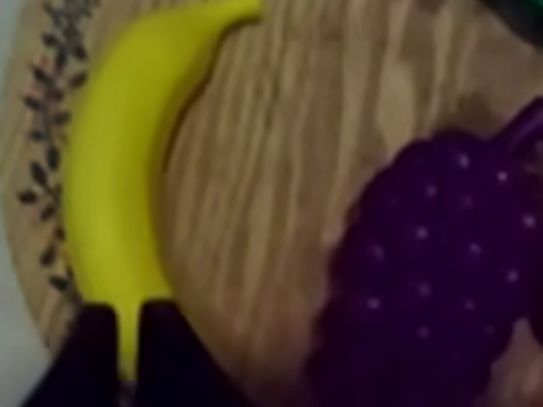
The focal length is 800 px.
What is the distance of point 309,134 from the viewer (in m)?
0.298

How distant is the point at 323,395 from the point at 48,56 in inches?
6.51

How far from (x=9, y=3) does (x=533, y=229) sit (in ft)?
0.738

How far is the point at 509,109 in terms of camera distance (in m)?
0.291

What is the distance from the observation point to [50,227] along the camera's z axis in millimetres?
291

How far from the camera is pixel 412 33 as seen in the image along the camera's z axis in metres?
0.296

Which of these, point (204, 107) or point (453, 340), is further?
point (204, 107)

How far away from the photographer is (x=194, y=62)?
0.929ft

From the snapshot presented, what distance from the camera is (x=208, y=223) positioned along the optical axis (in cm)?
29.8

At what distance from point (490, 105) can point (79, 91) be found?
0.157 metres

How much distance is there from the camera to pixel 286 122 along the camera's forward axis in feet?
0.982

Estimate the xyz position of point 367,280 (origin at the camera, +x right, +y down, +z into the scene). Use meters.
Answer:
(0.031, 0.024, 0.251)

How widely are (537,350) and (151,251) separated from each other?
0.147 metres

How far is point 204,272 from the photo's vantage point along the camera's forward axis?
11.65 inches

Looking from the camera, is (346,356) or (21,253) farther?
(21,253)

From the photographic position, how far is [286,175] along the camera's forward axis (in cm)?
29.8

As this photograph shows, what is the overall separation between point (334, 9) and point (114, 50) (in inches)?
3.42

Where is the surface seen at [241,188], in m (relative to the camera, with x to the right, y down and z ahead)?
(-0.011, -0.006, 0.299)

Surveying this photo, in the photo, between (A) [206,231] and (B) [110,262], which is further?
(A) [206,231]

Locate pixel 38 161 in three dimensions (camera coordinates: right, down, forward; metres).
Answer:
(-0.089, -0.016, 0.294)

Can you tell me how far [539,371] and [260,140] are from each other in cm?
13.7
